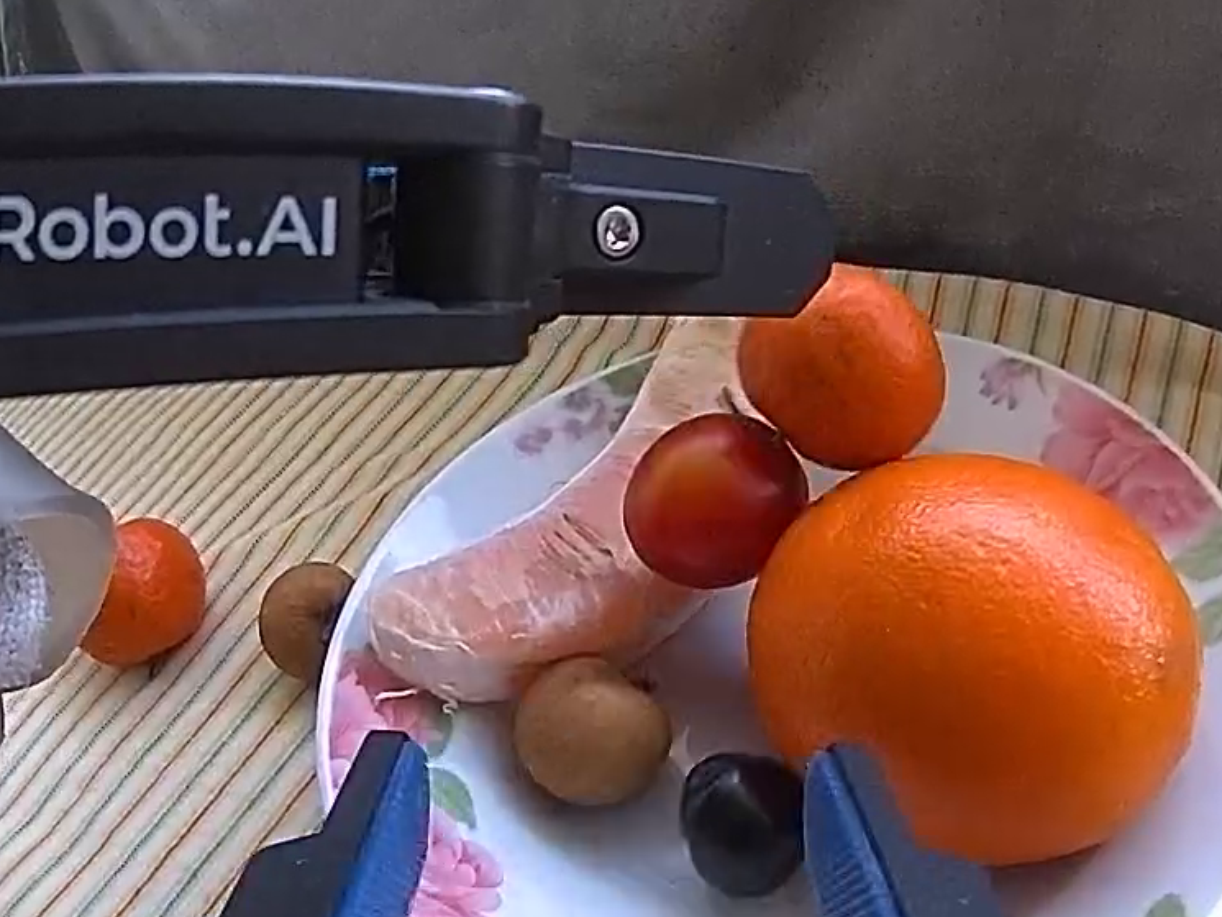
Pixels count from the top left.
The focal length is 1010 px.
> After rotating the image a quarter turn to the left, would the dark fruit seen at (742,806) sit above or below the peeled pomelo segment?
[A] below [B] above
[B]
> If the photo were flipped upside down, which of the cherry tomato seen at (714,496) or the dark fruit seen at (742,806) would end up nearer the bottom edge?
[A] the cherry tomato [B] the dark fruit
[A]
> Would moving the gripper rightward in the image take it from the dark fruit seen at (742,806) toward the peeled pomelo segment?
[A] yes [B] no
[B]
